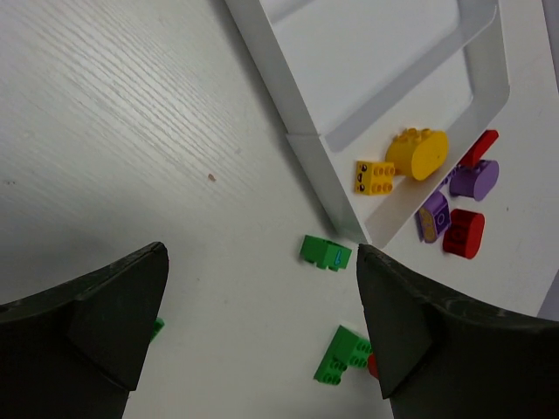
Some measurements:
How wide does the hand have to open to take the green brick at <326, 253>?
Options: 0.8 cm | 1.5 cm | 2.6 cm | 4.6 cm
2.6 cm
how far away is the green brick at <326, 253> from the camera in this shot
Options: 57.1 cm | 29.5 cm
29.5 cm
